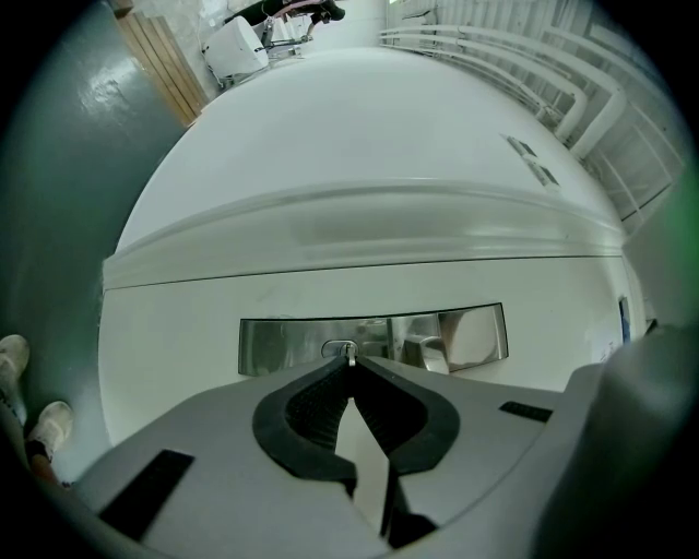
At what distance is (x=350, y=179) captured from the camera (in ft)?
0.67

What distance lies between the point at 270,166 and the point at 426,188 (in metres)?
0.25

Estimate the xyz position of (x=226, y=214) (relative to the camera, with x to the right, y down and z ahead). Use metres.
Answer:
(-0.188, -0.097, 0.211)

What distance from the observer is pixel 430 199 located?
187 mm

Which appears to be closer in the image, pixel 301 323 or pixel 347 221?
pixel 301 323

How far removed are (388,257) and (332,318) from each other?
0.10 meters

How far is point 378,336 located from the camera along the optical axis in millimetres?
160

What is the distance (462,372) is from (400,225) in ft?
0.61

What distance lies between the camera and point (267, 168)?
0.24m

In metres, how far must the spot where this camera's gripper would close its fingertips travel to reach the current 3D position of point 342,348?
0.05

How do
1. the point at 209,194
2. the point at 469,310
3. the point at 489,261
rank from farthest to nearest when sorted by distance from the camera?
the point at 209,194 → the point at 489,261 → the point at 469,310

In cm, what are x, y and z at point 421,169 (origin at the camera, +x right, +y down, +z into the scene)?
(11.0, -16.5, 21.5)

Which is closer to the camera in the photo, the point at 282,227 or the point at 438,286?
the point at 438,286

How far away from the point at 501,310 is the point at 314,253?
244 millimetres

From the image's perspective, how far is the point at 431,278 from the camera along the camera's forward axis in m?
0.18

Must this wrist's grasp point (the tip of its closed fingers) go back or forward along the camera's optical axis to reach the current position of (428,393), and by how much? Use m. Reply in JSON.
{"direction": "back", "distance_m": 0.051}

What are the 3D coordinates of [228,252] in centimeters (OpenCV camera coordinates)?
(-17.1, -3.5, 20.3)

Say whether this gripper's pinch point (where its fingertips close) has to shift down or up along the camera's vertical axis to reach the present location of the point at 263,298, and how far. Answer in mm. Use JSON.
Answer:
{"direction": "up", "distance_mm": 27}

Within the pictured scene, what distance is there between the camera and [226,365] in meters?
0.17

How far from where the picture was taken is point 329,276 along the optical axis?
0.621ft

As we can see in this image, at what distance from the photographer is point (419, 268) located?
0.607ft

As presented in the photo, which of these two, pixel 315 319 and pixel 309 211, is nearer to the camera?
pixel 315 319

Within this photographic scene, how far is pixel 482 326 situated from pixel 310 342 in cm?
19.2

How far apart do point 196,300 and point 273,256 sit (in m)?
0.15

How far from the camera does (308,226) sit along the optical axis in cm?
19.6

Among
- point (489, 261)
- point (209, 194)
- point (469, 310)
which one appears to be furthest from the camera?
point (209, 194)

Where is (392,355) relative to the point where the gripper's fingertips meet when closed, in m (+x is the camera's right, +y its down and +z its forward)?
(0.035, 0.025, 0.043)
